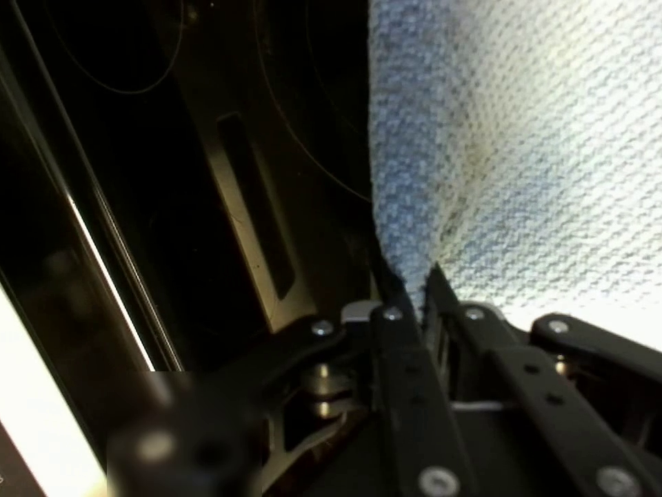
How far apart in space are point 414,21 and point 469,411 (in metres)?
0.106

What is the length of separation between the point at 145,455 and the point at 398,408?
0.043 m

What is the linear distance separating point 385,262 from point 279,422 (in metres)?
0.067

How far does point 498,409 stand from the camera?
99mm

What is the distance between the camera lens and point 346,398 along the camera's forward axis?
12.5 cm

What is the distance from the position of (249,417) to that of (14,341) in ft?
1.195

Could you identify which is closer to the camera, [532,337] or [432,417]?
[432,417]

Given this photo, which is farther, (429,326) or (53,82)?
(53,82)

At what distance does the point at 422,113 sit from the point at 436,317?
0.060m

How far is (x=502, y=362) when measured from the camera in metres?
0.104

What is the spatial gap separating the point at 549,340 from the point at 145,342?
1.576ft

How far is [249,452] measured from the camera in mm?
93

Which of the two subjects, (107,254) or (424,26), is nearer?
(424,26)

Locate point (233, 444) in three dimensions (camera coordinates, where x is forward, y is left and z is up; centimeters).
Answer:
(8.8, 1.7, -3.4)

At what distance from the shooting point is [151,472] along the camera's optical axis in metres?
0.079

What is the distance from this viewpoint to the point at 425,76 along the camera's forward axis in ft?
0.490

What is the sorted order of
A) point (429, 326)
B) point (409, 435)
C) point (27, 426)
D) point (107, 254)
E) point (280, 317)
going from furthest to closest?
point (280, 317), point (107, 254), point (27, 426), point (429, 326), point (409, 435)

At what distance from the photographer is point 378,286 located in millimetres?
156

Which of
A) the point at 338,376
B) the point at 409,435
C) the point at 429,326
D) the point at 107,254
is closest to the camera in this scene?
the point at 409,435

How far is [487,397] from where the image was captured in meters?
0.110

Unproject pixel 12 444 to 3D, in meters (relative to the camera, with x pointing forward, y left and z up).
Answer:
(0.384, 0.246, -0.152)

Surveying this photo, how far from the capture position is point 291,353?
0.373 ft

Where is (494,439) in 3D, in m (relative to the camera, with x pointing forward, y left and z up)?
(0.091, -0.029, -0.034)
